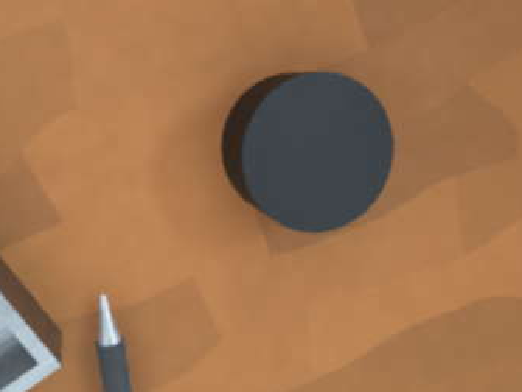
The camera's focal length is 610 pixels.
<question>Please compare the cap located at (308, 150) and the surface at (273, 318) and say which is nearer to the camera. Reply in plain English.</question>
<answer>From the camera's viewpoint, the closer of the cap located at (308, 150) and the surface at (273, 318) is the cap located at (308, 150).</answer>
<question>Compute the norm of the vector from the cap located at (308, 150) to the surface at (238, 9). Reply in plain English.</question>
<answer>The estimated distance from the surface at (238, 9) to the cap located at (308, 150) is 1.9 inches.</answer>
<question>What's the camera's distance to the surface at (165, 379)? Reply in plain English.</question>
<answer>The camera sees the surface at (165, 379) at a depth of 7.6 inches.</answer>
